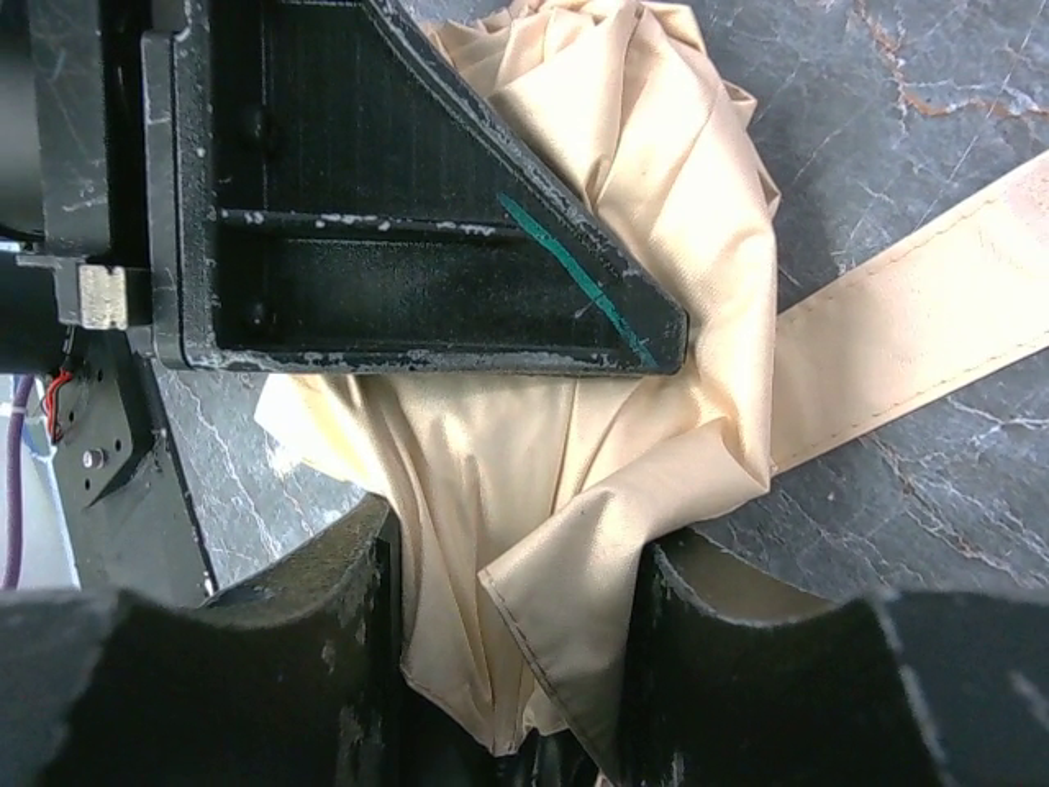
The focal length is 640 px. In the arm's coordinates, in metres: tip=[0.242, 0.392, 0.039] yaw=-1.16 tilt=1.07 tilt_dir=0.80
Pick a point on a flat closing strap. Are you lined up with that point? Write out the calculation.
Flat closing strap: at (918, 336)
Going straight down, the gripper lands at: (512, 471)
Gap right in the image ≈ 0.081 m
Gap up in the image ≈ 0.028 m
Image right, in the arm's axes = (cos(yaw), sin(yaw)) = (cos(-1.16), sin(-1.16)) = (0.399, -0.917)
Image up, in the arm's axes = (-sin(yaw), cos(yaw)) = (0.917, 0.399)
Move = gap right × image right + gap up × image up = 0.081 × (0.399, -0.917) + 0.028 × (0.917, 0.399) = (0.058, -0.063) m
Target = tip + move = (0.242, 0.392) + (0.058, -0.063) = (0.300, 0.329) m
Length of the move = √(0.058² + (-0.063)²) = 0.086 m
Lined up (within 0.02 m)? 0.086 ≥ 0.02, so no
